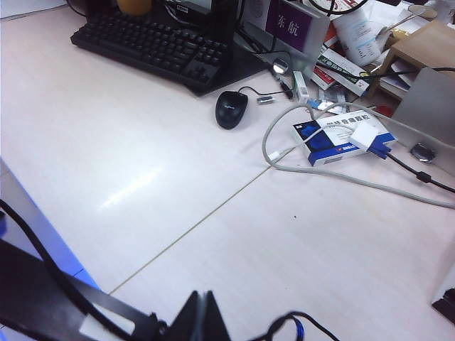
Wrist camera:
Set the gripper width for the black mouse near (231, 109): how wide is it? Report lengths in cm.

6 cm, roughly.

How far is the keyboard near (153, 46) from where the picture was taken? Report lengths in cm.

I'd say 74 cm.

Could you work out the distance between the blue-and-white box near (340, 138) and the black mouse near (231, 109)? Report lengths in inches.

My estimate is 9 in.

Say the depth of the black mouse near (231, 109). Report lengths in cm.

Roughly 64 cm from the viewpoint.

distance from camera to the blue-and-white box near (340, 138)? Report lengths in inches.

It's about 25 in away.

